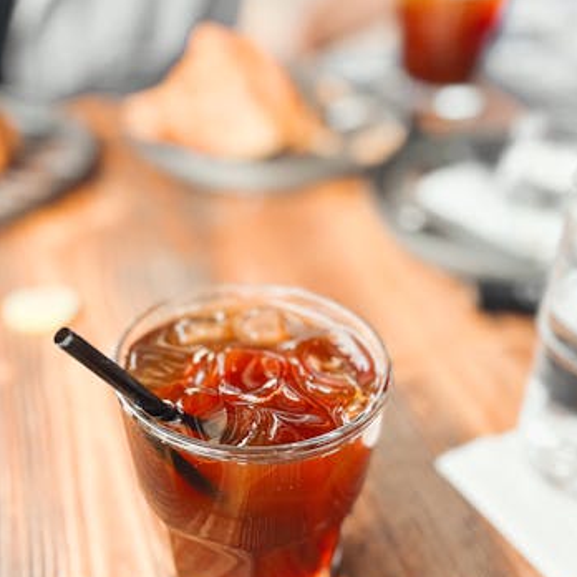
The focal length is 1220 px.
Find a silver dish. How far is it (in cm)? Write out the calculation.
Pixel: (350, 150)
Endpoints: (161, 169), (407, 120)
Size in pixels = sqrt((407 - 161)**2 + (169 - 120)**2) = 251 px
Physical size ~ 14.8 cm
Depth = focal length * physical size / size in pixels = 1220 * 14.8 / 251 = 71.9 cm
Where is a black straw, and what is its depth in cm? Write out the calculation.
Pixel: (123, 380)
Endpoints: (55, 334), (203, 436)
Size in pixels = sqrt((203 - 55)**2 + (436 - 334)**2) = 180 px
Physical size ~ 5.8 cm
Depth = focal length * physical size / size in pixels = 1220 * 5.8 / 180 = 39.3 cm
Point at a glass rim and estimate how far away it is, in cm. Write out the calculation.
Pixel: (284, 448)
Endpoints: (118, 395), (390, 375)
Size in pixels = sqrt((390 - 118)**2 + (395 - 375)**2) = 273 px
Physical size ~ 8.8 cm
Depth = focal length * physical size / size in pixels = 1220 * 8.8 / 273 = 39.3 cm
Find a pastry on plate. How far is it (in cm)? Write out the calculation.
Pixel: (227, 101)
Endpoints: (128, 96), (322, 120)
Size in pixels = sqrt((322 - 128)**2 + (120 - 96)**2) = 195 px
Physical size ~ 11.4 cm
Depth = focal length * physical size / size in pixels = 1220 * 11.4 / 195 = 71.3 cm
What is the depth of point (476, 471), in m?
0.49
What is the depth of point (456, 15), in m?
0.78
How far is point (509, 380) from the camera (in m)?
0.55
